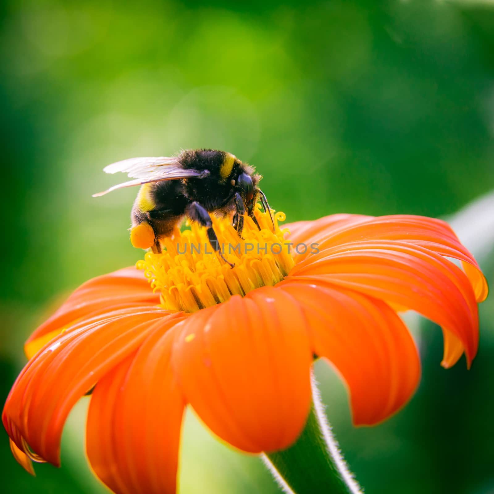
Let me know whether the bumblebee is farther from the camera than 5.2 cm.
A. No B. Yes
B
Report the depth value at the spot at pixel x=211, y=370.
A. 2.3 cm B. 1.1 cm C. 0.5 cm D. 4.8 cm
D
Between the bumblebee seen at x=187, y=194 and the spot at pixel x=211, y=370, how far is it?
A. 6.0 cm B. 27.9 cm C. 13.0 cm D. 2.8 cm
D
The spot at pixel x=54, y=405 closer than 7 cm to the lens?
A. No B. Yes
B
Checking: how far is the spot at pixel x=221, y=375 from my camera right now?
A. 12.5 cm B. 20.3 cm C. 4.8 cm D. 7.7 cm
C
